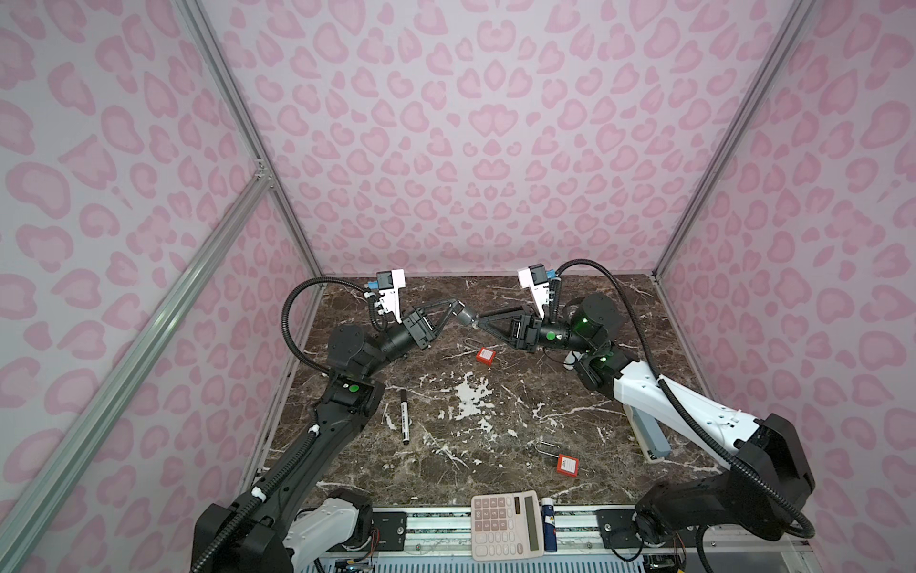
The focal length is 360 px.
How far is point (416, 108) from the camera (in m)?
0.870
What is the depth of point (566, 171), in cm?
98.6
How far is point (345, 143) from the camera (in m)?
0.922
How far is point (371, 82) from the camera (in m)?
0.823
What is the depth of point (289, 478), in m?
0.447
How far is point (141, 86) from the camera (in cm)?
62.1
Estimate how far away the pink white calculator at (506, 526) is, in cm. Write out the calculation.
Edges: (470, 529), (541, 523)
Physical span ≈ 14.7 cm
Apparent span = √((541 - 470)² + (529 - 523)²) = 71 px
Distance = focal length × physical span / apparent span = 360 × 14.7 / 71 = 74.5 cm
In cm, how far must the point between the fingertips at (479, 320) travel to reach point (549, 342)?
12.9
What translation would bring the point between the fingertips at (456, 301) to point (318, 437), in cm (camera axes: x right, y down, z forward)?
-18.6, 19.2, -14.6
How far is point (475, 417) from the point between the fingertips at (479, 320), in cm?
37.2
